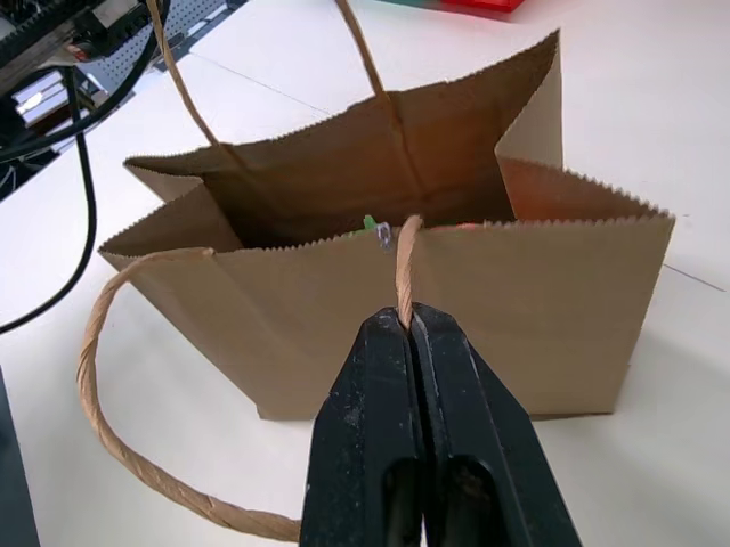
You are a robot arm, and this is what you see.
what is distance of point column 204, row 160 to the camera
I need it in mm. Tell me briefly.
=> The z-distance from the camera to point column 204, row 160 is 227 millimeters.
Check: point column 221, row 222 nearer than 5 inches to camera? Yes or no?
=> no
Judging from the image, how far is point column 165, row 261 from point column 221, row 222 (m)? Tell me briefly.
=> Going straight from point column 165, row 261 to point column 221, row 222 covers 0.072 meters.
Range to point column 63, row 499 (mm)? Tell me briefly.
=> The z-distance from the camera to point column 63, row 499 is 298 millimeters.
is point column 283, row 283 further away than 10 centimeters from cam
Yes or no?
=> yes
